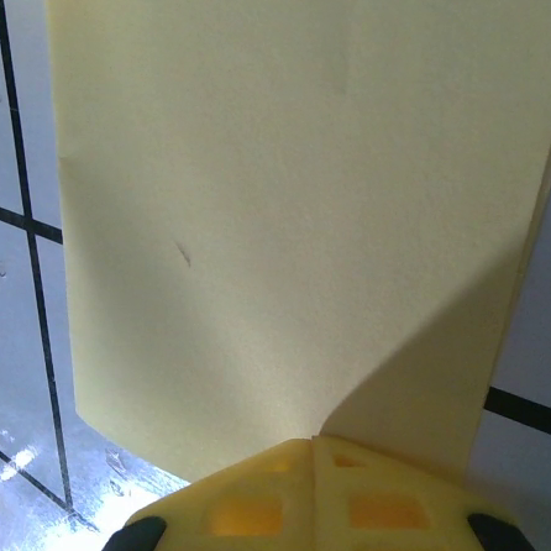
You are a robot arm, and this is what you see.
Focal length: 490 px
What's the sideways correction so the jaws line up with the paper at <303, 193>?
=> 2 millimetres left
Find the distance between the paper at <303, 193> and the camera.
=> 78 millimetres
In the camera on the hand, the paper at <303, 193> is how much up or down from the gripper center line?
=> 51 millimetres up
